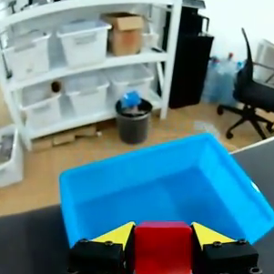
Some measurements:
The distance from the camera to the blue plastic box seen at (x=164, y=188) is 28.7 centimetres.
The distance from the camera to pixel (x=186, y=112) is 168.0 centimetres.
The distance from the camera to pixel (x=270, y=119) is 157.6 centimetres.
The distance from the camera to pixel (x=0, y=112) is 181.8 centimetres.
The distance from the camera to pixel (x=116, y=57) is 114.1 centimetres.
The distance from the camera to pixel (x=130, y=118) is 122.2 centimetres.
